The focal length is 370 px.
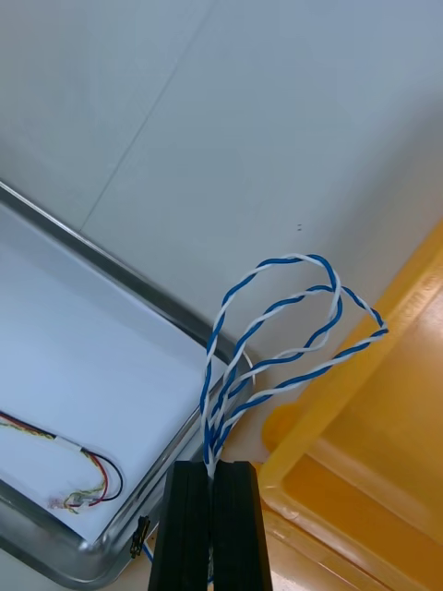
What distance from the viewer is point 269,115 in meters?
0.263

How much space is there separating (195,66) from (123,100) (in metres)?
0.058

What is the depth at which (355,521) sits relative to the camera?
0.261 metres

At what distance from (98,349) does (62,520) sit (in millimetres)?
166

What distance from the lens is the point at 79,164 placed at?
0.907 ft

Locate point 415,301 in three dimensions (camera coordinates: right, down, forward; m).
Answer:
(0.119, 0.004, 0.214)

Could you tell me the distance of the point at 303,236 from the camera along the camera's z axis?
27.5 centimetres

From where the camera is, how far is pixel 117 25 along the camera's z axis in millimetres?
259

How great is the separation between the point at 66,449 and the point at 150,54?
1.055 ft

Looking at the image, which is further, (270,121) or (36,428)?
(36,428)

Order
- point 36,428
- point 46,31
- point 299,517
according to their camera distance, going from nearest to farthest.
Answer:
point 299,517 < point 46,31 < point 36,428

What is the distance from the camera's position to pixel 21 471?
318 mm

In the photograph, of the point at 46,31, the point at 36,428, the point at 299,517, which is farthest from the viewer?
the point at 36,428

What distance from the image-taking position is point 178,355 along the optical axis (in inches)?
11.51

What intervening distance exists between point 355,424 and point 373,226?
15.9 centimetres

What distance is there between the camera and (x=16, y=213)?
282mm

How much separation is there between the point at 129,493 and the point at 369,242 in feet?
0.947

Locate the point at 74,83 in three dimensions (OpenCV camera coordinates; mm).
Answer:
(-103, -157, 267)

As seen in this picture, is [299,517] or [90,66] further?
[90,66]

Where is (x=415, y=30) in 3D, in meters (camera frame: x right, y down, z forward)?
(0.139, -0.182, 0.248)

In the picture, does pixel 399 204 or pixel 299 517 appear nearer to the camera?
pixel 299 517

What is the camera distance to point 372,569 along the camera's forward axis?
242 millimetres

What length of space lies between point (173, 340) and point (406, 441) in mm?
208
